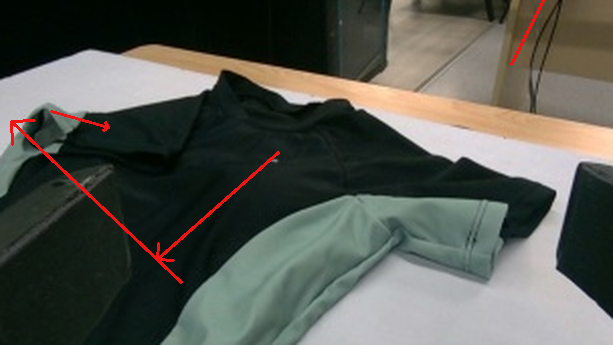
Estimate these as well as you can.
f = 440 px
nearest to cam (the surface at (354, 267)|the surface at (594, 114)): the surface at (354, 267)
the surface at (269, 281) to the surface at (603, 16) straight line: 143.5 cm
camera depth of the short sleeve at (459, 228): 25.6 cm
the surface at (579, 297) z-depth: 24.0 cm
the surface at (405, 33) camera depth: 295.2 cm
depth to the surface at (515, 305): 23.8 cm
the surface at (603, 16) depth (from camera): 125.2 cm
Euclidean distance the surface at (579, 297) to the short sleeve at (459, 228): 7.4 cm
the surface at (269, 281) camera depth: 22.6 cm
